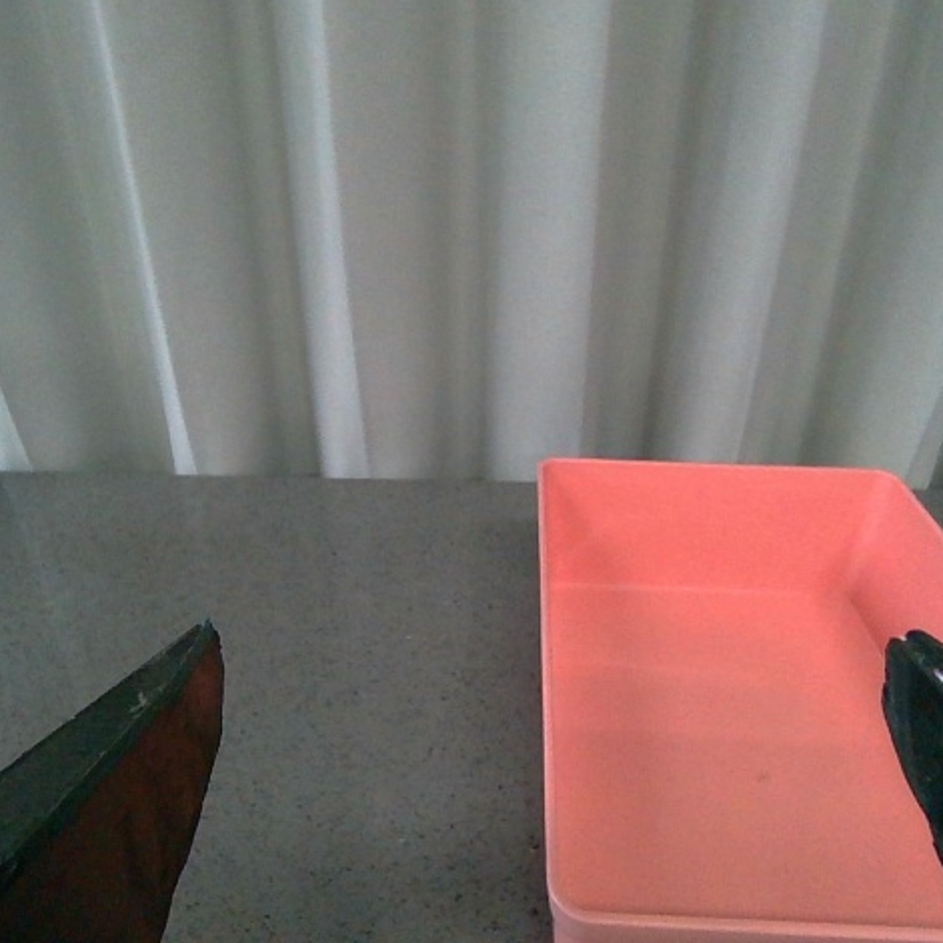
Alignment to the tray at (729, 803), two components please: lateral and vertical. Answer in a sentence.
To point right at the tray at (729, 803), I need to shift 12.9 cm right and 30.0 cm down.

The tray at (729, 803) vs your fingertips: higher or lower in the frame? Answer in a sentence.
In the frame, the tray at (729, 803) appears lower than the fingertips.

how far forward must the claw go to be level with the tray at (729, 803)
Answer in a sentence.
Along the tool axis, the tray at (729, 803) sits beyond the tool tip by 20.5 cm.

